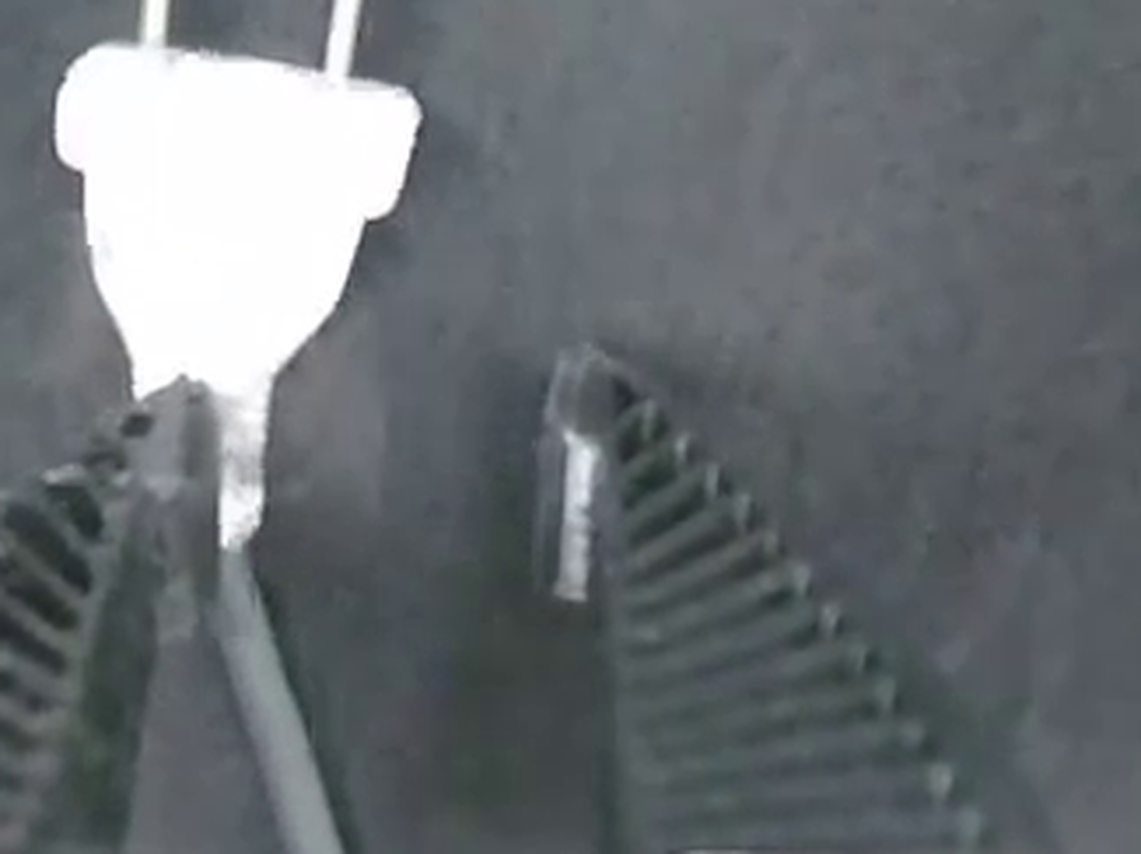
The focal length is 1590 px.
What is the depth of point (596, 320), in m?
0.121
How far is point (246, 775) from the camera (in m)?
0.137
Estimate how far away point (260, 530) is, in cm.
12.8
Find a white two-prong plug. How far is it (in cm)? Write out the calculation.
Location: (239, 173)
Edge pixels: (57, 124), (353, 250)
Span in pixels = sqrt((353 - 57)^2 + (250 - 124)^2) = 322 px
Real span ≈ 2.4 cm
Distance = focal length * real span / span in pixels = 1590 * 2.4 / 322 = 11.9 cm
